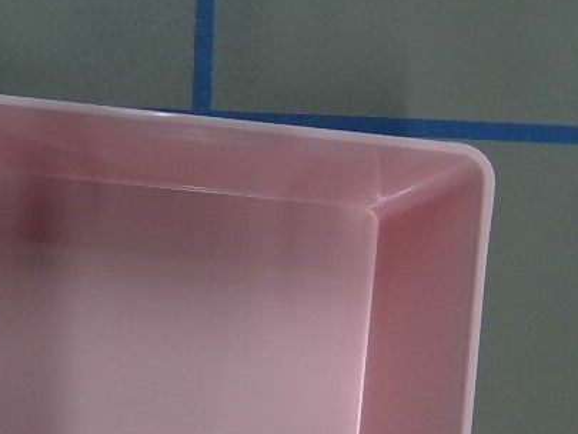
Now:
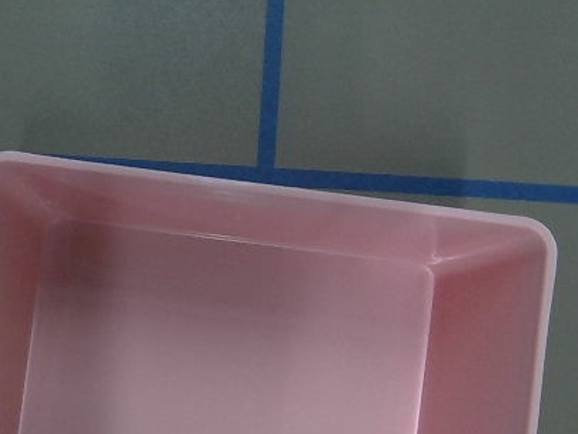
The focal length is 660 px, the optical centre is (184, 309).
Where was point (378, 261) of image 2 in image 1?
[321, 207]
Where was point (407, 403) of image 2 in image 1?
[353, 352]
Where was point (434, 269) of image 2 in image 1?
[377, 211]
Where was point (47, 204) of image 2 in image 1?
out of view
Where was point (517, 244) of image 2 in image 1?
[456, 176]
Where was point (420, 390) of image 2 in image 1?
[366, 338]
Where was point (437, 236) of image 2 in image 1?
[379, 173]
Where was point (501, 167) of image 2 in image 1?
[445, 106]
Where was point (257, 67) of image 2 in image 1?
[190, 4]
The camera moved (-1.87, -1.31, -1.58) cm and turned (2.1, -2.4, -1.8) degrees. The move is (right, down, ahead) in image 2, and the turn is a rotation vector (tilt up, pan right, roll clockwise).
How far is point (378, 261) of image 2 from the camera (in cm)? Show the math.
In image 1: (321, 207)
Lens distortion: small
Corrected for the turn = (321, 207) rotated by (-2.1, 2.4, 1.8) degrees = (352, 236)
Shift in x = 352 - 378 = -26 px
Pixels from centre = 352 - 184 = 168 px
Depth = (focal length × move right - pixels from centre × move ahead) / shift = (660 × (-1.87) - 168 × (-1.58)) / (-26) = (-1234.2 - (-265.44)) / (-26) = -968.76 / (-26) = 37.3 cm
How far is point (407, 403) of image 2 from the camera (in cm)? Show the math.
In image 1: (353, 352)
Lens distortion: small
Corrected for the turn = (353, 352) rotated by (-2.1, 2.4, 1.8) degrees = (382, 383)
Shift in x = 382 - 407 = -25 px
Pixels from centre = 382 - 184 = 198 px
Depth = (focal length × move right - pixels from centre × move ahead) / shift = (660 × (-1.87) - 198 × (-1.58)) / (-25) = (-1234.2 - (-312.84)) / (-25) = -921.36 / (-25) = 36.9 cm
